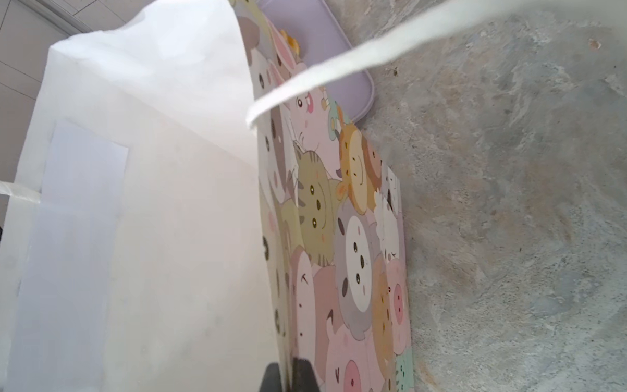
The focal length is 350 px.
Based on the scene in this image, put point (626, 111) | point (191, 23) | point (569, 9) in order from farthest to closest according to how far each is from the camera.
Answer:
point (569, 9) → point (626, 111) → point (191, 23)

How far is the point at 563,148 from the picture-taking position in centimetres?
32.0

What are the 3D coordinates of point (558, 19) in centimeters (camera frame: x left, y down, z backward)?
(-23.2, -15.8, -34.8)

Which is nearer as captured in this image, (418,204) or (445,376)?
(445,376)

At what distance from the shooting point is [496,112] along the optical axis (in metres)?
0.35

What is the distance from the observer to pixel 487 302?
0.32m

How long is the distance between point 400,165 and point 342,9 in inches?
9.02

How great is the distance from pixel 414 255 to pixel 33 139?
1.019ft

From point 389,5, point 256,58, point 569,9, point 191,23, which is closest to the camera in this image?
point 256,58

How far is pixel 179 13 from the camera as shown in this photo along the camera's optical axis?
134mm

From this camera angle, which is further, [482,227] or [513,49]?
[513,49]

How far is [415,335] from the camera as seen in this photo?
0.33 meters

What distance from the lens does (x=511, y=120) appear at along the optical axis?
343 millimetres

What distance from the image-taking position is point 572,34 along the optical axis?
0.34m

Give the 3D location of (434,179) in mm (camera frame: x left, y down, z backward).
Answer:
(-119, -16, -360)

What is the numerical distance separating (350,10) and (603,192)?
333 millimetres

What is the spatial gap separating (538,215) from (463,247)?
6.5 centimetres

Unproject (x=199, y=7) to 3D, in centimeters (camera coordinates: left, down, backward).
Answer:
(4.5, -6.8, -13.1)

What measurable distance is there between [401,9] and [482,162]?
8.08 inches

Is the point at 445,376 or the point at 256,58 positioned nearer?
the point at 256,58

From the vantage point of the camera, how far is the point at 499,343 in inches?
12.08

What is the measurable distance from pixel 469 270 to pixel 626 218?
0.12m

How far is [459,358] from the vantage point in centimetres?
31.6
